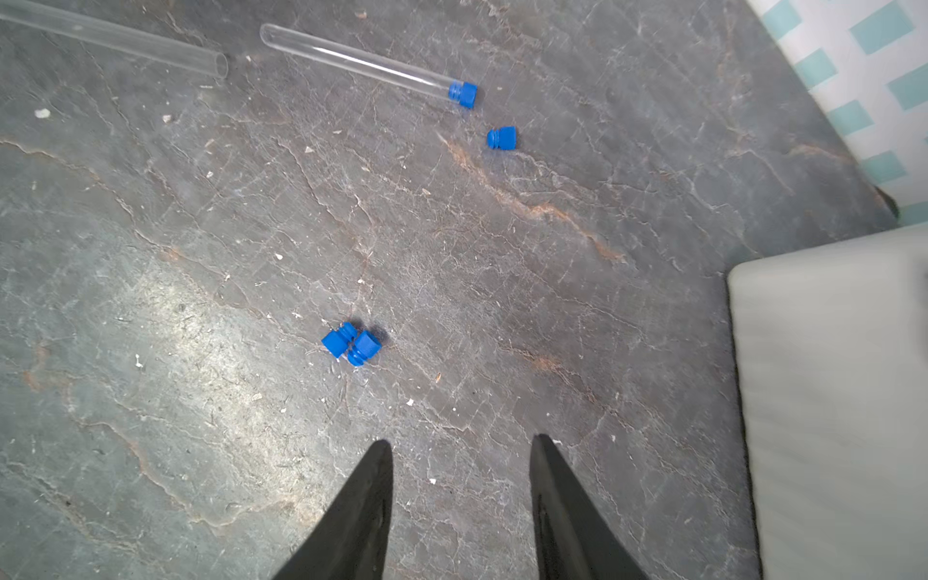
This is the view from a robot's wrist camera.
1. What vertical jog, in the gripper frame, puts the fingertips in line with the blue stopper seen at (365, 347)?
Down: 5cm
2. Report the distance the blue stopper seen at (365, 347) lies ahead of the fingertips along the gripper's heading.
11cm
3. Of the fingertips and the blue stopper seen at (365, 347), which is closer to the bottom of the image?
The fingertips
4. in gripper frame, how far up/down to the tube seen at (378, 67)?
Up: 11cm
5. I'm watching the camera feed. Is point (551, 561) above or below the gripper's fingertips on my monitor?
Below
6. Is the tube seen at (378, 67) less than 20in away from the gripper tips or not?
Yes
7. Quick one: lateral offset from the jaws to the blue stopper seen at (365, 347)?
Left: 6cm
